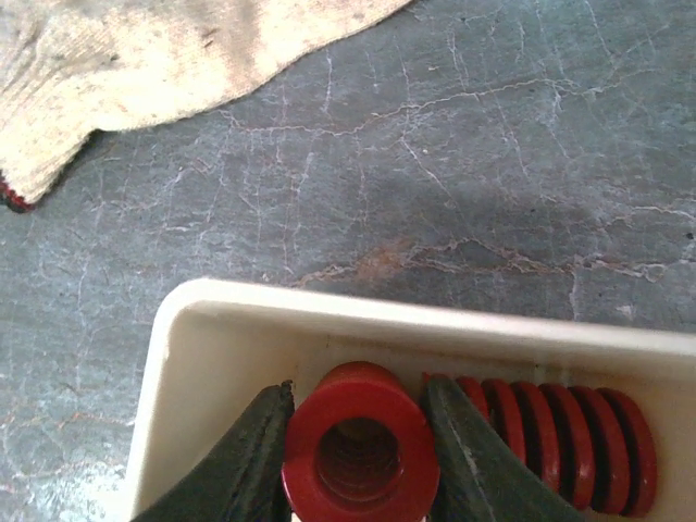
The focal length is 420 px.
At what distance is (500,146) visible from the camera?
0.462 feet

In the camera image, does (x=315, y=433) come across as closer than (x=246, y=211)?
Yes

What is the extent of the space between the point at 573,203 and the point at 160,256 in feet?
0.459

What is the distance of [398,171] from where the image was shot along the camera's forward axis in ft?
0.470

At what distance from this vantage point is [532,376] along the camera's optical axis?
0.125m

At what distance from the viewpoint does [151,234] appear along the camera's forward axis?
0.149 meters

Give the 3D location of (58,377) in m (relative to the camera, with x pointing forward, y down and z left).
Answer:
(0.144, 0.041, 0.099)

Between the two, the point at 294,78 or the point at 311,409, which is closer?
the point at 311,409

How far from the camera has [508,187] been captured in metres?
0.138

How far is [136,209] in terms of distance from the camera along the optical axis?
152 millimetres

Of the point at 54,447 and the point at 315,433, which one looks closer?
the point at 315,433

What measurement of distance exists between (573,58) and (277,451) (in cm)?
15.4

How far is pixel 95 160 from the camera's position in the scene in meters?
0.157

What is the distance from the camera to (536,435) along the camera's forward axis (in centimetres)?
9.7

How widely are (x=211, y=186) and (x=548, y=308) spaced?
120 mm

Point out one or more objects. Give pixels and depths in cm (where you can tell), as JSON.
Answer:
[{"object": "large spring", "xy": [361, 451], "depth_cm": 9.9}, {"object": "white tray", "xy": [326, 310]}]

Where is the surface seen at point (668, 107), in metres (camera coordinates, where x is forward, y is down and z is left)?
(0.137, -0.050, -0.106)

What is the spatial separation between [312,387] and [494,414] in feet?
0.182
